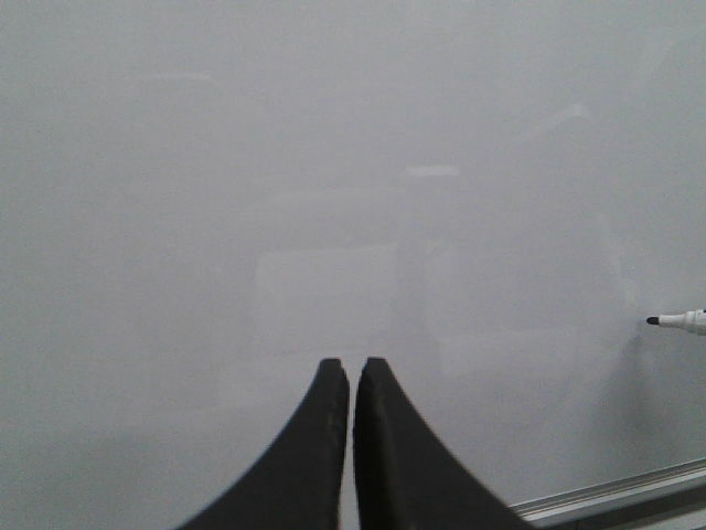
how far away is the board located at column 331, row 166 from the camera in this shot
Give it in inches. about 10 in
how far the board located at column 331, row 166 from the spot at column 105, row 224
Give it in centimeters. about 10 cm
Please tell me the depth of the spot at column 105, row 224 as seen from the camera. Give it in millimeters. about 235 mm
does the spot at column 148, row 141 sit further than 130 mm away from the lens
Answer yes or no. yes
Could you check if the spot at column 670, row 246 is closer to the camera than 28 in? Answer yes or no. yes
